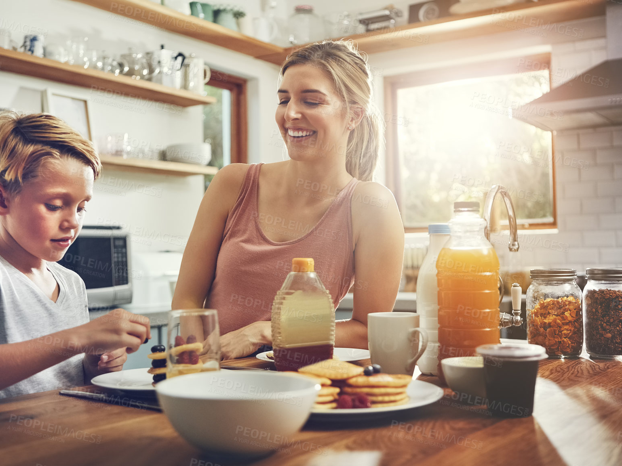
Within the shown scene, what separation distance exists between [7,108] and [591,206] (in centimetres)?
315

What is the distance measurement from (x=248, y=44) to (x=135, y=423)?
11.3ft

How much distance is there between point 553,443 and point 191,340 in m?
0.42

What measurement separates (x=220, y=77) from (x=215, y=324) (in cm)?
355

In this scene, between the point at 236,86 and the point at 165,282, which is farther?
the point at 236,86

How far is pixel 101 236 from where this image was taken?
107 inches

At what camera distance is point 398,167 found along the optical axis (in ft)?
13.9

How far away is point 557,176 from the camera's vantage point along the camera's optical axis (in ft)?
11.8

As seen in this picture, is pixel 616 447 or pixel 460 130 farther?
pixel 460 130

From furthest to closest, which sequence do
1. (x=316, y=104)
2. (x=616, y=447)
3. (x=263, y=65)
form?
(x=263, y=65) > (x=316, y=104) > (x=616, y=447)

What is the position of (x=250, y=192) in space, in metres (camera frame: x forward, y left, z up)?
(1.64, 0.17, 0.11)

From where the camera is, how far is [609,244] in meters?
3.48

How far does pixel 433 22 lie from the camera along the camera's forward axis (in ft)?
11.9

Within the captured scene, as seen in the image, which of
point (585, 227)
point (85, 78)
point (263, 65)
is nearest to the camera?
point (85, 78)

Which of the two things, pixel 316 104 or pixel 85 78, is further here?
pixel 85 78

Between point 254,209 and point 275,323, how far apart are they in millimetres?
706

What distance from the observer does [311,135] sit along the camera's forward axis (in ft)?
5.11

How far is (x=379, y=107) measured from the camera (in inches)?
167

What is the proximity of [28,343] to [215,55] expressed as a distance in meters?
3.22

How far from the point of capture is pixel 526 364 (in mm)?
746

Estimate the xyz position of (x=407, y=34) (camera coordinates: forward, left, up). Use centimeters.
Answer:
(380, -61, 125)

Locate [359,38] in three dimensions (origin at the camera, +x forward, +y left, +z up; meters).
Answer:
(3.93, -0.32, 1.27)

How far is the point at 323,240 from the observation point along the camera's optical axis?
154cm
